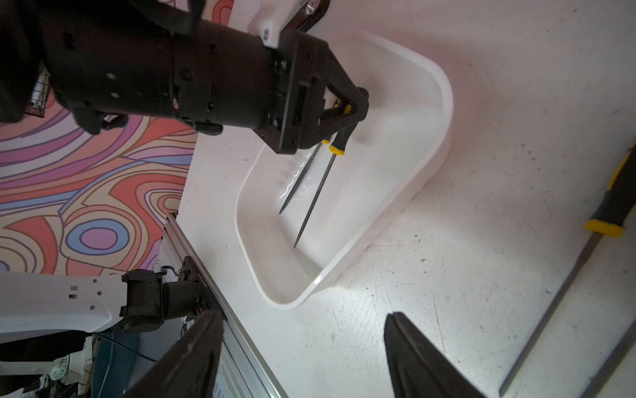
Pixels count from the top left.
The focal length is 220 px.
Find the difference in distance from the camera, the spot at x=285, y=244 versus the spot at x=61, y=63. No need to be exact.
207 mm
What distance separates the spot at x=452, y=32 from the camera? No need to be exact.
212 mm
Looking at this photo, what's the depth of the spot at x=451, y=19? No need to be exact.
214 mm
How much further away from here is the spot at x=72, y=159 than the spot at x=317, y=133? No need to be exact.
335 mm
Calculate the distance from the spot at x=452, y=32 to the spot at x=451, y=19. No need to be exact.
13 mm
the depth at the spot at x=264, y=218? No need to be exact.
319 mm
